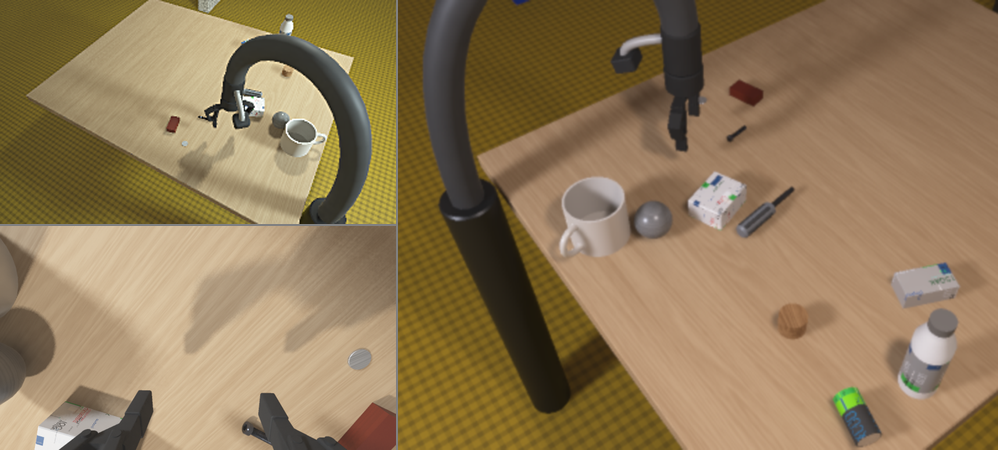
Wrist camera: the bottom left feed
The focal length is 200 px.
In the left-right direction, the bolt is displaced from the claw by 5cm right.
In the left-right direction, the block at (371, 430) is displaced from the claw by 15cm right.
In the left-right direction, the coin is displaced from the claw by 14cm right.
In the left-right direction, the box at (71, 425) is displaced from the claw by 12cm left.
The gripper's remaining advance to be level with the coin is 5cm.
